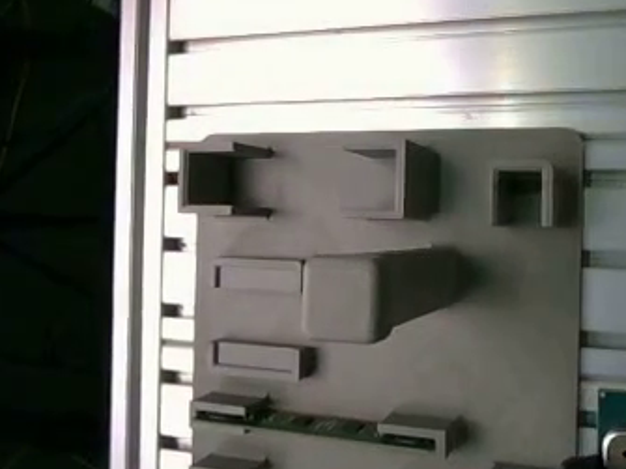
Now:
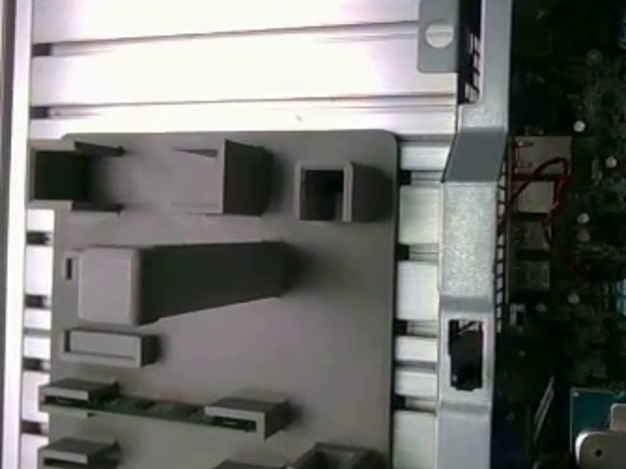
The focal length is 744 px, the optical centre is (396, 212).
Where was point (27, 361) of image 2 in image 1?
[164, 373]
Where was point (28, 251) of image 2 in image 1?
[165, 257]
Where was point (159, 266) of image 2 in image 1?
[387, 275]
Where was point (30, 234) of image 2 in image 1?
[166, 240]
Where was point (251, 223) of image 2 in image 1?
[417, 228]
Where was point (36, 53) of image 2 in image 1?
[171, 50]
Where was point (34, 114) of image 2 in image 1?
[170, 114]
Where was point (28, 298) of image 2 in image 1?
[165, 307]
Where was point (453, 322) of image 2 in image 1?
out of view
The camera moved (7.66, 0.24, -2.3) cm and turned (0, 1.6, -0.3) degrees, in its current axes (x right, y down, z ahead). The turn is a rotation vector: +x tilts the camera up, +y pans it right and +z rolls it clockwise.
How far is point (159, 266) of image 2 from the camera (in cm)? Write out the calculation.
In image 1: (387, 275)
Lens distortion: small
Without the rotation = (387, 275) rotated by (0, -1.6, 0.3) degrees = (366, 275)
Shift in x = 366 - 159 = 207 px
Pixels from centre = 366 - 396 = -30 px
Depth = (focal length * move right - pixels from centre * move ahead) / shift = (744 * 7.66 - (-30) * (-2.3)) / 207 = (5699.04 - 69) / 207 = 5630.04 / 207 = 27.2 cm
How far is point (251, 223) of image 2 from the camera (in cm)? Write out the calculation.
In image 1: (417, 228)
Lens distortion: small
Without the rotation = (417, 228) rotated by (0, -1.6, 0.3) degrees = (396, 228)
Shift in x = 396 - 251 = 145 px
Pixels from centre = 396 - 396 = 0 px
Depth = (focal length * move right - pixels from centre * move ahead) / shift = (744 * 7.66 - 0 * (-2.3)) / 145 = (5699.04 - 0) / 145 = 5699.04 / 145 = 39.3 cm
